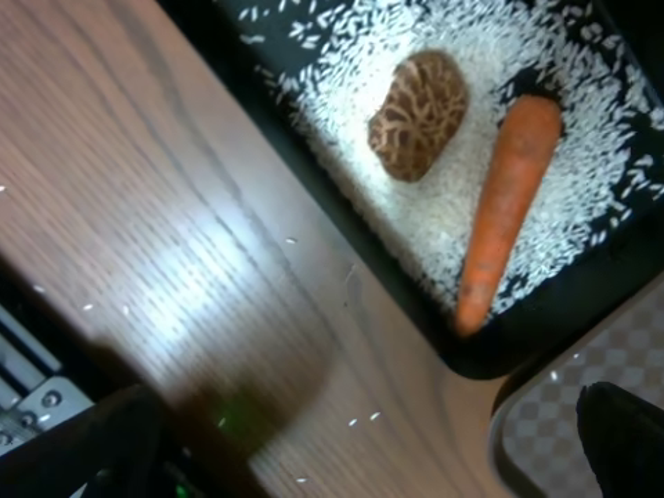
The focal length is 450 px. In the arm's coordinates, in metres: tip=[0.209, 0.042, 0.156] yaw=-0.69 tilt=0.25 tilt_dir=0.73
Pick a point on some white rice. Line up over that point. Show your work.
White rice: pixel (501, 36)
Going straight down, the gripper lands at: (356, 251)
Error right in the image: about 0.076 m
Error up in the image: about 0.116 m
Image right, in the arm's axes = (cos(yaw), sin(yaw)) = (cos(-0.69), sin(-0.69)) = (0.771, -0.637)
Image up, in the arm's axes = (-sin(yaw), cos(yaw)) = (0.637, 0.771)
Move = error right * image right + error up * image up = 0.076 * (0.771, -0.637) + 0.116 * (0.637, 0.771) = (0.132, 0.041) m
Goal = tip + move = (0.209, 0.042) + (0.132, 0.041) = (0.341, 0.083) m
Length of the move = sqrt(0.132^2 + 0.041^2) = 0.138 m
Lined up to begin with (within 0.02 m)? 0.138 >= 0.02, so no
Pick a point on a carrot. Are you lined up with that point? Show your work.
Carrot: pixel (529, 133)
Going straight down, the gripper lands at: (356, 251)
Error right in the image: about 0.084 m
Error up in the image: about 0.065 m
Image right, in the arm's axes = (cos(yaw), sin(yaw)) = (cos(-0.69), sin(-0.69)) = (0.771, -0.637)
Image up, in the arm's axes = (-sin(yaw), cos(yaw)) = (0.637, 0.771)
Move = error right * image right + error up * image up = 0.084 * (0.771, -0.637) + 0.065 * (0.637, 0.771) = (0.106, -0.003) m
Goal = tip + move = (0.209, 0.042) + (0.106, -0.003) = (0.315, 0.039) m
Length of the move = sqrt(0.106^2 + (-0.003)^2) = 0.106 m
Lined up (within 0.02 m)? 0.106 >= 0.02, so no
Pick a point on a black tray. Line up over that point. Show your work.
Black tray: pixel (518, 343)
Going straight down, the gripper lands at: (356, 251)
Error right in the image: about 0.094 m
Error up in the image: about -0.053 m
Image right, in the arm's axes = (cos(yaw), sin(yaw)) = (cos(-0.69), sin(-0.69)) = (0.771, -0.637)
Image up, in the arm's axes = (-sin(yaw), cos(yaw)) = (0.637, 0.771)
Move = error right * image right + error up * image up = 0.094 * (0.771, -0.637) + (-0.053) * (0.637, 0.771) = (0.039, -0.101) m
Goal = tip + move = (0.209, 0.042) + (0.039, -0.101) = (0.248, -0.059) m
Length of the move = sqrt(0.039^2 + (-0.101)^2) = 0.108 m
Lined up to begin with (within 0.02 m)? 0.108 >= 0.02, so no
